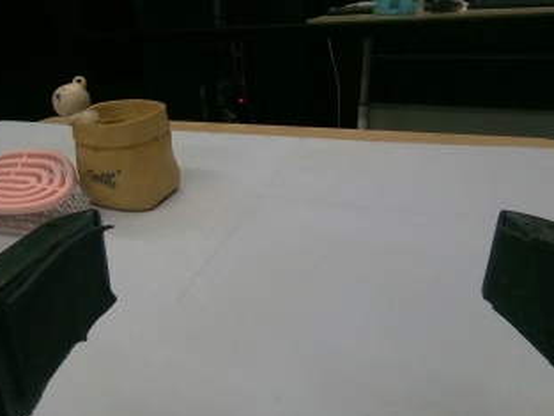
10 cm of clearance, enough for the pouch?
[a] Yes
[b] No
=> [a]
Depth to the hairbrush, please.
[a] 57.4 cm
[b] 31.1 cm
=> [b]
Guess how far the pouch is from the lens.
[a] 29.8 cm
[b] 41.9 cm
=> [a]
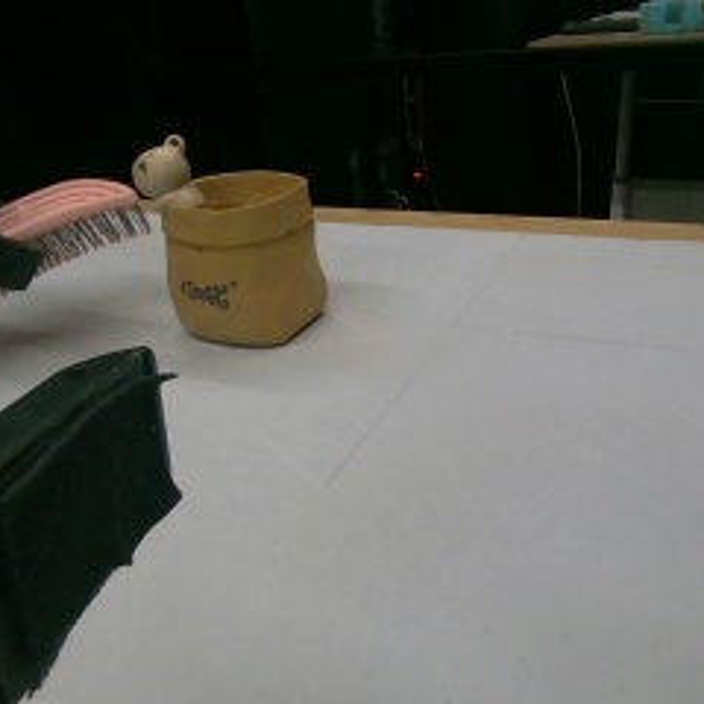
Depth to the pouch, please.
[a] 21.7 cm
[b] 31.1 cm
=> [b]
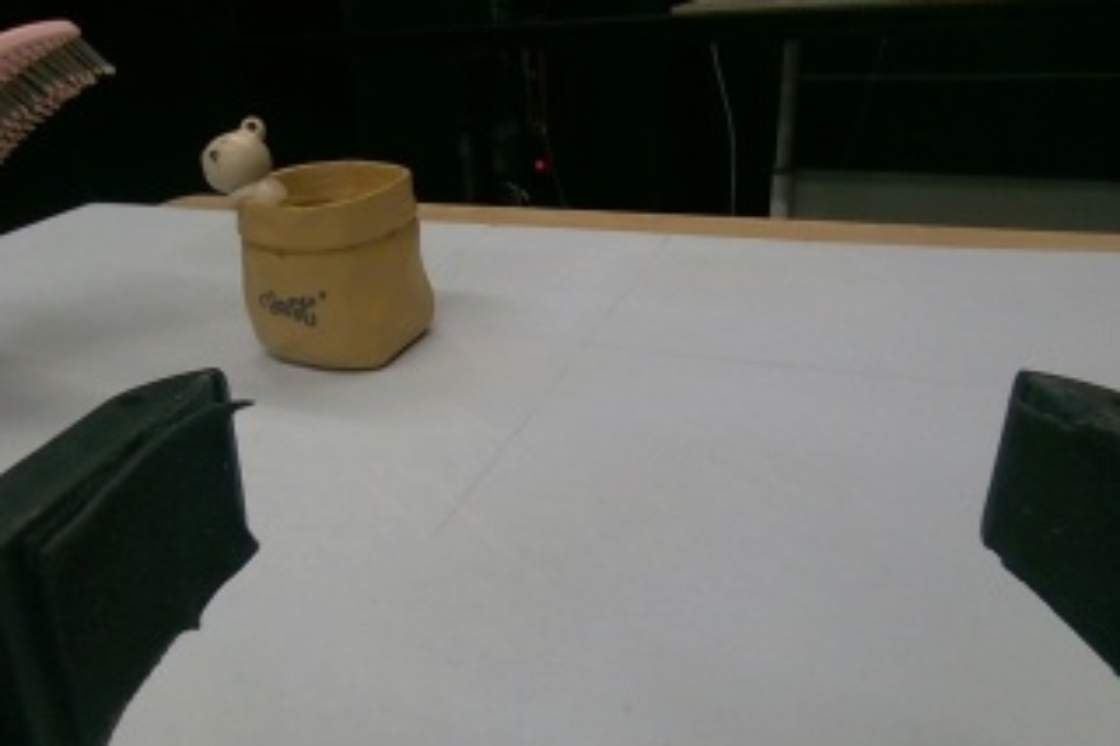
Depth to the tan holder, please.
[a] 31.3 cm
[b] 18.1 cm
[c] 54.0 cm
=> [a]
